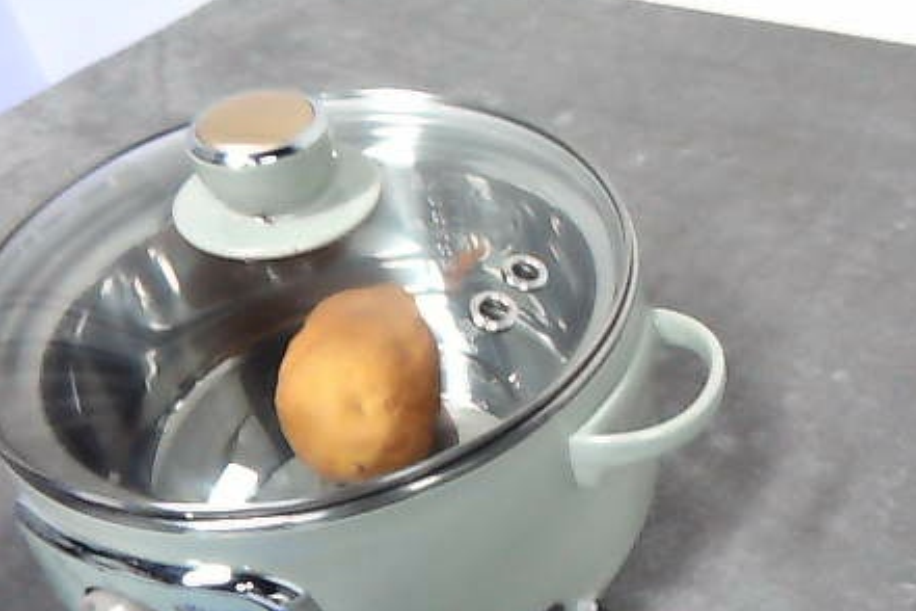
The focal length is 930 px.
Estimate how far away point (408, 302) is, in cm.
39.6
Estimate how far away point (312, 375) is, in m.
0.357
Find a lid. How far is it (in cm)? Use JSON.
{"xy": [125, 333], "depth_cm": 38.9}
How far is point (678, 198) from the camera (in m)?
0.600
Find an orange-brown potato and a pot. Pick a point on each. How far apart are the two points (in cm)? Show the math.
Orange-brown potato: at (360, 370), depth ≈ 35.6 cm
Pot: at (221, 574), depth ≈ 27.4 cm
Difference across the image ≈ 7.0 cm
Depth difference = 35.6 - 27.4 = 8.2 cm
Straight-line distance = √(difference across the image² + depth difference²) = √(7.0² + 8.2²) = 10.8 cm
